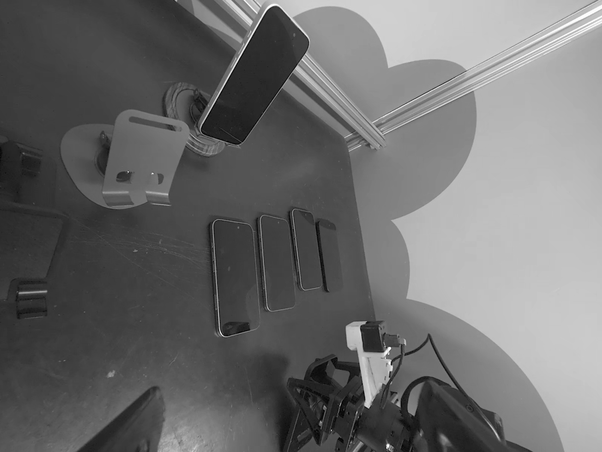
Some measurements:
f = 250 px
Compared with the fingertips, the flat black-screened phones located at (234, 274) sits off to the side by 74 millimetres left.
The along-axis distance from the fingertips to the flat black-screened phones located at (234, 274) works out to 239 millimetres.
